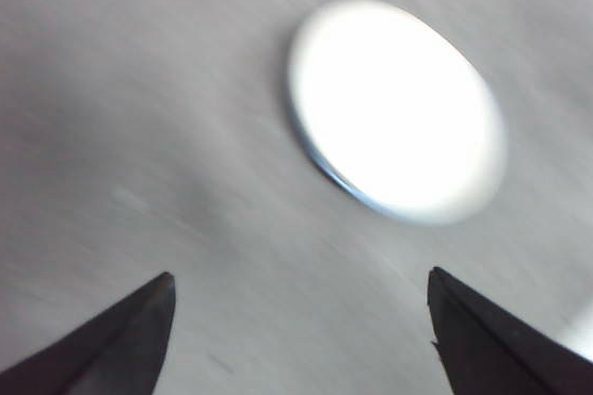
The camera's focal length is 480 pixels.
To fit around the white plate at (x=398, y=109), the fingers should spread 24 centimetres.
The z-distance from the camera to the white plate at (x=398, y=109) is 46 centimetres.
